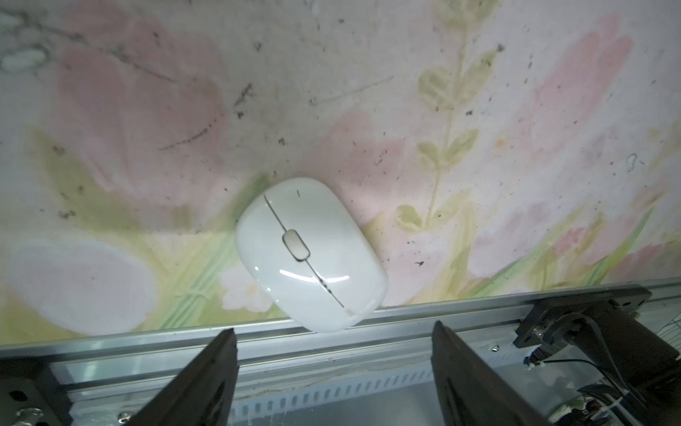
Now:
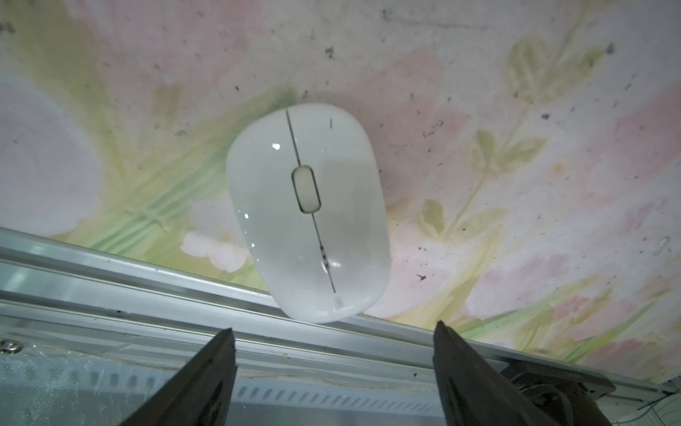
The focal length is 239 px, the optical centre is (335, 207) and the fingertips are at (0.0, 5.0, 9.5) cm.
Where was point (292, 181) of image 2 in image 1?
[284, 243]
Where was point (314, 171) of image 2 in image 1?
[297, 231]
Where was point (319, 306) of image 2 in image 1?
[336, 319]
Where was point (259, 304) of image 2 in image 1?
[295, 327]
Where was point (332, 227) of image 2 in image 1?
[324, 263]
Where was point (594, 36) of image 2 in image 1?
[482, 45]
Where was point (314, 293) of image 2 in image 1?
[327, 312]
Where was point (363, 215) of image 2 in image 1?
[344, 246]
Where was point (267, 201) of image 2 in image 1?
[271, 262]
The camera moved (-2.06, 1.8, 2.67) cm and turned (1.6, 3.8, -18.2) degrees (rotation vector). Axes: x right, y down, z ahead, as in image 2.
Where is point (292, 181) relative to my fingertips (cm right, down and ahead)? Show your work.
In image 1: (284, 243)
Lens distortion: small, but non-square pixels can throw off triangulation
Depth by eye: about 8.4 cm
Right of the camera = (x - centre x) * depth / focal length = (292 - 335) * 8.4 / 239 = -1.5 cm
Down from the camera = (y - centre y) * depth / focal length = (181 - 207) * 8.4 / 239 = -0.9 cm
From the fingertips = (right, down, depth) - fingertips = (-1.5, -0.9, 8.4) - (0.0, 5.0, 9.5) = (-1.5, -5.9, -1.1) cm
Between the fingers? no
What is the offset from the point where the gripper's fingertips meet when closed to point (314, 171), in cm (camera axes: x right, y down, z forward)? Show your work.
In image 1: (297, 231)
Lens distortion: small
Without the rotation = (297, 231) rotated by (-1.6, -3.8, 18.2) degrees = (274, 222)
Shift in y = 222 - 171 = 51 px
Pixels from centre = 222 - 207 = 15 px
Depth = (focal length * move down - pixels from centre * move ahead) / shift = (239 * 1.8 - 15 * 2.67) / 51 = (430.2 - 40.05) / 51 = 390.15 / 51 = 7.6 cm
Right of the camera = (x - centre x) * depth / focal length = (314 - 335) * 7.6 / 239 = -0.7 cm
Down from the camera = (y - centre y) * depth / focal length = (171 - 207) * 7.6 / 239 = -1.1 cm
From the fingertips = (right, down, depth) - fingertips = (-0.7, -1.1, 7.6) - (0.0, 5.0, 9.5) = (-0.7, -6.1, -1.9) cm
Between the fingers? no
